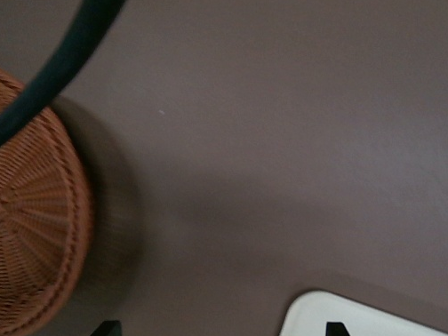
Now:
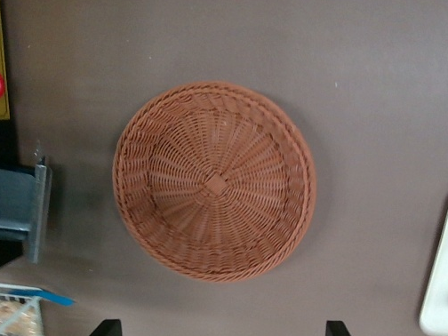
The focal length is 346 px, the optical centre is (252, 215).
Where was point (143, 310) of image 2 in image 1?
out of view
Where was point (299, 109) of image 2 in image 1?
[111, 134]
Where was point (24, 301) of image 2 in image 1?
out of view
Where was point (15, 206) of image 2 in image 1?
out of view
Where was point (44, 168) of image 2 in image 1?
out of view
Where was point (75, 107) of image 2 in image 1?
out of view
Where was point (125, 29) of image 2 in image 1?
out of view
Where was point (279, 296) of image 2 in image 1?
out of view
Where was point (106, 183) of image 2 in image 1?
out of view
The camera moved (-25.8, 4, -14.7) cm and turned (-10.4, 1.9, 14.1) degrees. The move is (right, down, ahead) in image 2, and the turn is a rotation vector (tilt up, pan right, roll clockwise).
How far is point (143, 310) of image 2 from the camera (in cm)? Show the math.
Match in image 1: out of view, so can't triangulate
Depth by eye ≈ 64.0 cm
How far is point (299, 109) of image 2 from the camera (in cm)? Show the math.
Match in image 1: (111, 134)
Lens distortion: small
Corrected for the turn = (111, 134) rotated by (10.4, -1.9, -14.1) degrees = (65, 105)
Parallax in x = 65 − 299 = -234 px
Pixels from centre = 65 − 252 = -187 px
Depth = (focal length × move right − pixels from centre × move ahead) / parallax = (346 × (-25.8) − (-187) × (-14.7)) / (-234) = (-8926.8 − 2748.9) / (-234) = -11675.7 / (-234) = 49.9 cm
